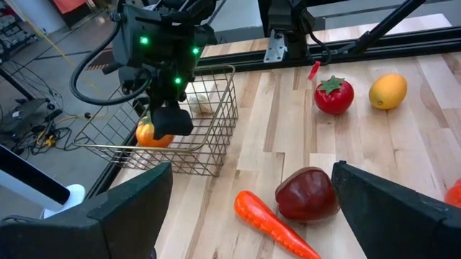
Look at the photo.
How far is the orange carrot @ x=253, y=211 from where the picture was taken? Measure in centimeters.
34 cm
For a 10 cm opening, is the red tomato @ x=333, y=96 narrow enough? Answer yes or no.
yes
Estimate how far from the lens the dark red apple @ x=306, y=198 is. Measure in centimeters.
30 cm
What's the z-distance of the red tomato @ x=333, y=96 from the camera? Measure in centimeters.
43 cm
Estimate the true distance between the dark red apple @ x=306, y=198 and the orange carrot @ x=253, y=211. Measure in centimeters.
8 cm
